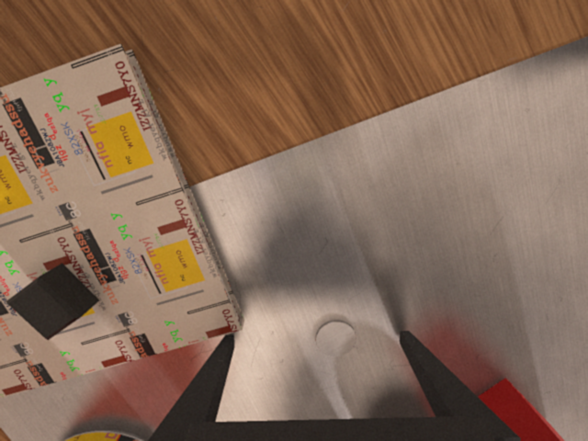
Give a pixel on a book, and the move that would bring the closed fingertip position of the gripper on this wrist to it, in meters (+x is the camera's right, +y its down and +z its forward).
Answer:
(100, 224), offset (-0.093, -0.058, -0.026)

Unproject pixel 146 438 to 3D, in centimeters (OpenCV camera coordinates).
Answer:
(-8.3, 12.3, 17.5)

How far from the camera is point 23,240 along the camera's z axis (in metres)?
0.132

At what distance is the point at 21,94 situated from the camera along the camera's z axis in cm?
11.6

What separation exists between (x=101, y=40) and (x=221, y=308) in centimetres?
11.9

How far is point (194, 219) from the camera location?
0.428 feet

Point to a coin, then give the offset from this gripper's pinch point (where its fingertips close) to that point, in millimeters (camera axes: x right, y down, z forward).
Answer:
(335, 338), offset (9, 0, -1)

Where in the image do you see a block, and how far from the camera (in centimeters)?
[52, 301], 12.3 centimeters

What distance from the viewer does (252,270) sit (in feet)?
0.483

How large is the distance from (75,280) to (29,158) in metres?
0.053

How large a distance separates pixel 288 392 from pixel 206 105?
0.149 m

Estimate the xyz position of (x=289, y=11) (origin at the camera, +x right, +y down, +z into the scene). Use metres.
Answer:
(-0.002, -0.079, 0.118)

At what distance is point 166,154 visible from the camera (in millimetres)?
123

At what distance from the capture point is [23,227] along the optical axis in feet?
0.428

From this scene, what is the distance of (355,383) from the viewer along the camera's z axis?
0.546ft

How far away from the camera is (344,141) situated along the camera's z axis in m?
0.131
